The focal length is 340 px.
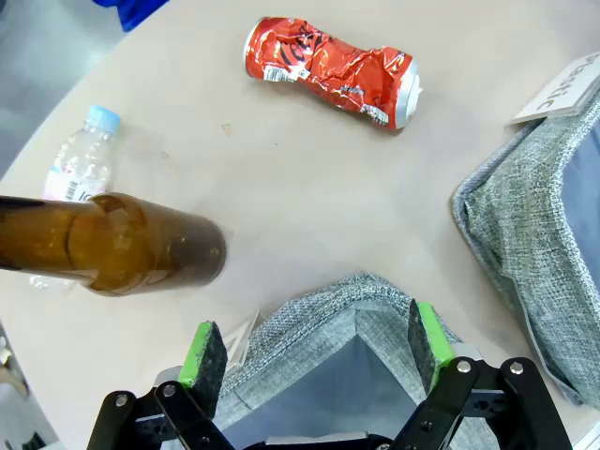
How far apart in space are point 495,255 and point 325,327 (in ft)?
0.406

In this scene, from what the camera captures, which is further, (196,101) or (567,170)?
(196,101)

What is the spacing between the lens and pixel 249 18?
27.1 centimetres

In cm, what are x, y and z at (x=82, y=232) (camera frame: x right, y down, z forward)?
(-9.1, 0.1, 12.1)

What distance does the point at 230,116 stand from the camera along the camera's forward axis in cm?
26.3

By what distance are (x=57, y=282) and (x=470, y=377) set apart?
0.352 m

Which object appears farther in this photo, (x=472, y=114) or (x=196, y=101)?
(x=196, y=101)

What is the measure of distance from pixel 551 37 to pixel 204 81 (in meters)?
0.337

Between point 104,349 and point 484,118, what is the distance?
0.382m

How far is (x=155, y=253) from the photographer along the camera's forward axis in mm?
157

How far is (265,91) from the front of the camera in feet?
0.853

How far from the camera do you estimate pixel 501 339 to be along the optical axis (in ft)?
0.702

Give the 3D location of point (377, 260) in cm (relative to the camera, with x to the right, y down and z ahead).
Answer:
(5.4, 2.1, 23.5)

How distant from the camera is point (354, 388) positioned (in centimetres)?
22.1

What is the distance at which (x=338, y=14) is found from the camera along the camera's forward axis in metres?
0.258

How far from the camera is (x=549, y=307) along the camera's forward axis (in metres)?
0.142

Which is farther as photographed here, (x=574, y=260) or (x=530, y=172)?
(x=530, y=172)

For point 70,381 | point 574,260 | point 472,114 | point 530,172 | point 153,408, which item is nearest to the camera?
point 153,408

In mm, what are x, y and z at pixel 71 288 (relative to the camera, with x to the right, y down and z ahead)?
(-222, 56, 273)

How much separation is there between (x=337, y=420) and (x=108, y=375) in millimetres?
209

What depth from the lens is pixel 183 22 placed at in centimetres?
28.4

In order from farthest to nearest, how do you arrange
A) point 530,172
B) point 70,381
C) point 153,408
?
1. point 70,381
2. point 530,172
3. point 153,408

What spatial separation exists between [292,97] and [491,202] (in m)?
0.167
